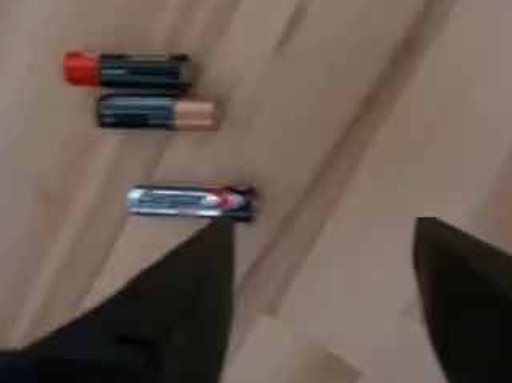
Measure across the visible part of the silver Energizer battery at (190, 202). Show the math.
Actual size ≈ 5.0 cm
Opposite edges: (127, 201), (255, 204)
Size in pixels = √((255 - 127)² + (204 - 201)²) = 128 px
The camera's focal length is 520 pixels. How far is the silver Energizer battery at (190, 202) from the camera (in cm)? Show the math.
Depth = focal length × actual size / size in pixels = 520 × 5.0 / 128 = 20.3 cm
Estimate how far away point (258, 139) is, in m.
0.202
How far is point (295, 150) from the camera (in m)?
0.199
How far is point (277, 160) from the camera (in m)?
0.201
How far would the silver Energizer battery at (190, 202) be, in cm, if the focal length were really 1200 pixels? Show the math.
Depth = focal length × actual size / size in pixels = 1200 × 5.0 / 128 = 46.9 cm
